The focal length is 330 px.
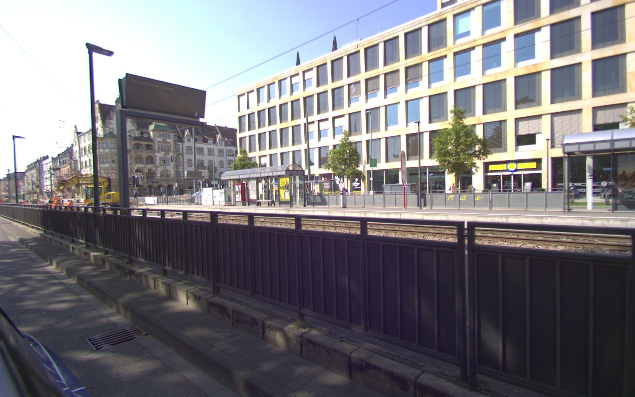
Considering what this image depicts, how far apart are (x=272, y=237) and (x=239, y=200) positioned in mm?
20680

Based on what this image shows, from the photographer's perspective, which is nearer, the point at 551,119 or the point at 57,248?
the point at 57,248

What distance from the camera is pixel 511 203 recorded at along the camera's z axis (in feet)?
48.9

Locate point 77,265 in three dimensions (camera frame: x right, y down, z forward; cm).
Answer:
(-482, 136, 678)

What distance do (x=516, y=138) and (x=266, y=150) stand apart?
35.9 m

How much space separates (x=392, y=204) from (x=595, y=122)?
20.7m

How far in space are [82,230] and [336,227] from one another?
9.37 meters

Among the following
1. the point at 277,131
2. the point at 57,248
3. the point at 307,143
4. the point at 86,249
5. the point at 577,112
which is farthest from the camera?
the point at 277,131

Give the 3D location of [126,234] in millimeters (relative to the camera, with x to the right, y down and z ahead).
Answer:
(-3229, 626, 5737)

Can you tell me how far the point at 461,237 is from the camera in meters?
10.0

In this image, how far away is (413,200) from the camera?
712 inches

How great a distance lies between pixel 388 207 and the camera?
19185 millimetres

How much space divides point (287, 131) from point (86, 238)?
148 ft

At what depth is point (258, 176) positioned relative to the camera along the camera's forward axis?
24.5 metres

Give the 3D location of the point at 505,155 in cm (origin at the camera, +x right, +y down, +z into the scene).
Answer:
(1801, -375, 3072)

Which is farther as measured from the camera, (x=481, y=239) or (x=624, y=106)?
(x=624, y=106)

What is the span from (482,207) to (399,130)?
23984mm

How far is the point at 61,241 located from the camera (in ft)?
30.7

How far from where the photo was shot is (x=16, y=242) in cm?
1151

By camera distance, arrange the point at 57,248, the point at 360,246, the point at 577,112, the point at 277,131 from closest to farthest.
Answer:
the point at 360,246, the point at 57,248, the point at 577,112, the point at 277,131

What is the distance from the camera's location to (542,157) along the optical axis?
28834 millimetres

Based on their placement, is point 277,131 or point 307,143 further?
point 277,131

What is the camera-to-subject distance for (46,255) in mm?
8118
